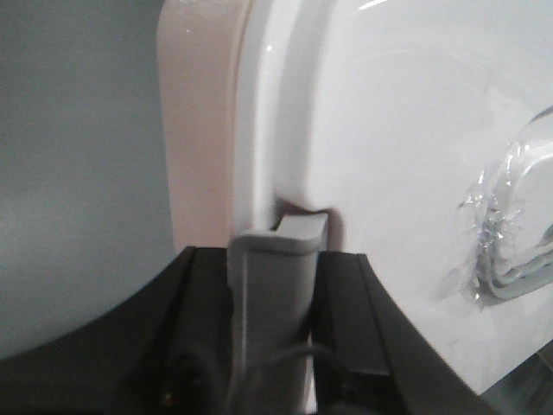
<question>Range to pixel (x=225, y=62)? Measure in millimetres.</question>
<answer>106 millimeters</answer>
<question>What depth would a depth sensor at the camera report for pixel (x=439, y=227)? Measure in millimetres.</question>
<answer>164 millimeters</answer>
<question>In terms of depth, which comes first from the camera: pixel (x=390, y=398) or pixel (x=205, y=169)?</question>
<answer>pixel (x=390, y=398)</answer>
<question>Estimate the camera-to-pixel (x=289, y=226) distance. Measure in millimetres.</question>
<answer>106 millimeters</answer>
